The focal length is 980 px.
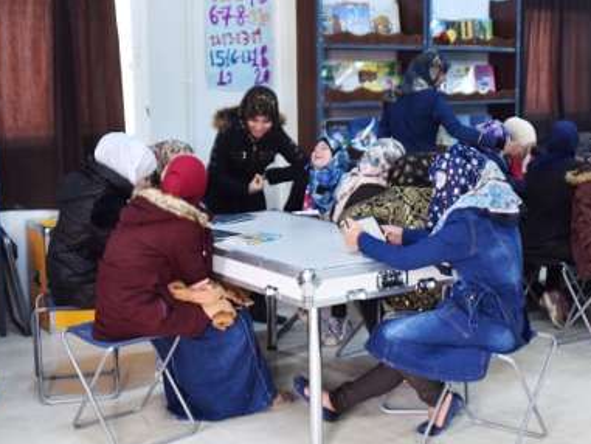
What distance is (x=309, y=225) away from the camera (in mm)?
4555

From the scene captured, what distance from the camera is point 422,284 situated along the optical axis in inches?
150

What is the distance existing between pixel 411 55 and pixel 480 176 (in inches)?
150

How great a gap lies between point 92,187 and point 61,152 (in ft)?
4.93

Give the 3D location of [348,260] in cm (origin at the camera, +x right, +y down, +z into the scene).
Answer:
(20, 14, 368)

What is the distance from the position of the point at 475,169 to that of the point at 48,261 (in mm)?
2050

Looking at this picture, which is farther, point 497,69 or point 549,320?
point 497,69

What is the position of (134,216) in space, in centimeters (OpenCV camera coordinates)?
(-63, -2, 387)

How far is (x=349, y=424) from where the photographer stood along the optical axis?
160 inches

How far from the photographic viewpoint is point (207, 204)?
5421 millimetres

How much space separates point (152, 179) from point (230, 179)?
2.31 feet

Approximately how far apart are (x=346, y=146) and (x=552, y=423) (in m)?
2.90

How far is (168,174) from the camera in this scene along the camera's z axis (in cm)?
394

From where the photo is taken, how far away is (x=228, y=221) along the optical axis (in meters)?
4.80

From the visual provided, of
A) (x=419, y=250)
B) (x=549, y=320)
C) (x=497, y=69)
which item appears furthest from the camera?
(x=497, y=69)

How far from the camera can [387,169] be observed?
4351 mm

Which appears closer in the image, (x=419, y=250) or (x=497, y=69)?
(x=419, y=250)

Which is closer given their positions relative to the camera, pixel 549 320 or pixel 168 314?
pixel 168 314

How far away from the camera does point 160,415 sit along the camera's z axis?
426cm

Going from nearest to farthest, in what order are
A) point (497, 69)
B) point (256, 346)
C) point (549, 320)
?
point (256, 346), point (549, 320), point (497, 69)

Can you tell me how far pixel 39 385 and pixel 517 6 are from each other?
491 cm

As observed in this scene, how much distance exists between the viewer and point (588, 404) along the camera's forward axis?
4296 mm

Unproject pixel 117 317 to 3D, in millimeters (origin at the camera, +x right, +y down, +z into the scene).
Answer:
(-683, 365, 3793)
